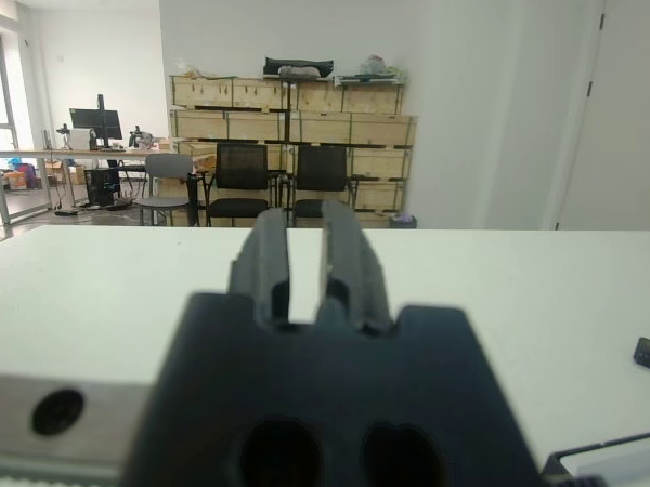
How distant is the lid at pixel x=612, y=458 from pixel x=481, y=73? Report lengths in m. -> Around 3.03 metres
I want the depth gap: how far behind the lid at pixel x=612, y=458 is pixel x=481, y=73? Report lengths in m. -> Around 2.42 metres
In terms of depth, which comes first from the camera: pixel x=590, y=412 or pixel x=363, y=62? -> Pixel x=590, y=412
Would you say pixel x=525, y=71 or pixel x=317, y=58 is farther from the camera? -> Pixel x=317, y=58
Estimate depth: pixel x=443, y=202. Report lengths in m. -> Around 2.95 metres
